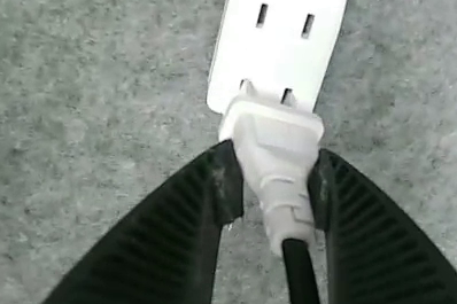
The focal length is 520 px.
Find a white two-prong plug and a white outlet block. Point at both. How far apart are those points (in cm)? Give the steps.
White two-prong plug: at (271, 146), depth ≈ 12.1 cm
White outlet block: at (284, 12), depth ≈ 12.6 cm
Offset across the image ≈ 3.2 cm
Depth offset = 12.6 - 12.1 = 0.5 cm
Distance = sqrt(offset across the image^2 + depth offset^2) = sqrt(3.2^2 + 0.5^2) = 3.2 cm
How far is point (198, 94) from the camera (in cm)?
15.8
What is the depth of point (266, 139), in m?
0.12
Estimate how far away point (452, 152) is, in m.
0.18
